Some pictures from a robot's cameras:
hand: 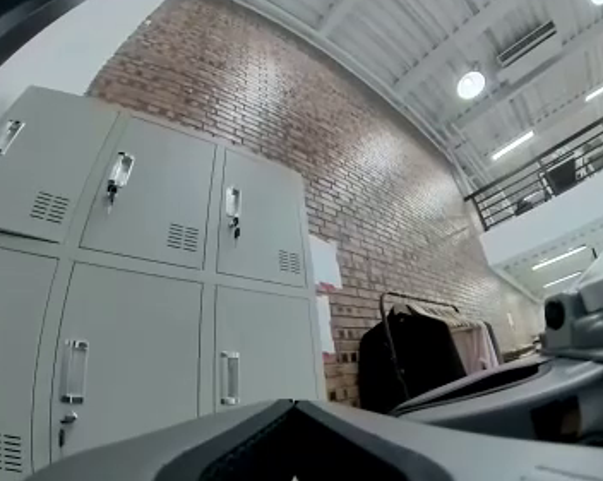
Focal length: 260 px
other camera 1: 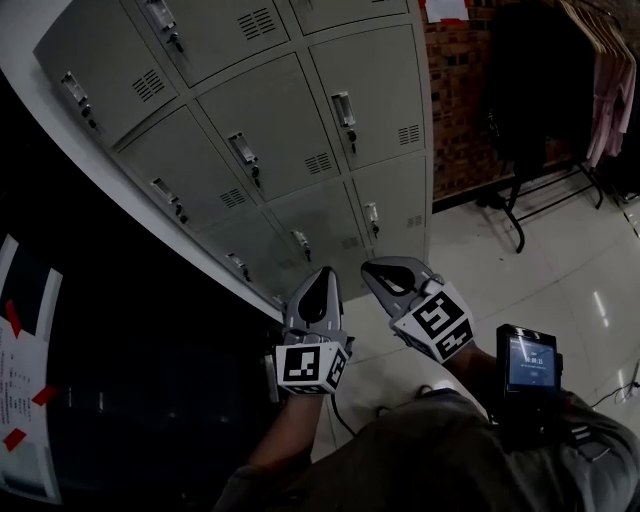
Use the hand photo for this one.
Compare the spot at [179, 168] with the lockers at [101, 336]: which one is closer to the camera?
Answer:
The lockers at [101, 336].
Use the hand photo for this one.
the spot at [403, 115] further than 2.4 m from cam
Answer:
Yes.
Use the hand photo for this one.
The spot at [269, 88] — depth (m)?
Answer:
2.01 m.
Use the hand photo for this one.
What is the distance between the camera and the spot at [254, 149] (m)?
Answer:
1.53 m.
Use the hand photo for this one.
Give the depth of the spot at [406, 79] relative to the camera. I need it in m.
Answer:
4.26 m.
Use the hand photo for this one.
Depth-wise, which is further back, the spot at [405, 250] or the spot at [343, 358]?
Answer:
The spot at [405, 250].
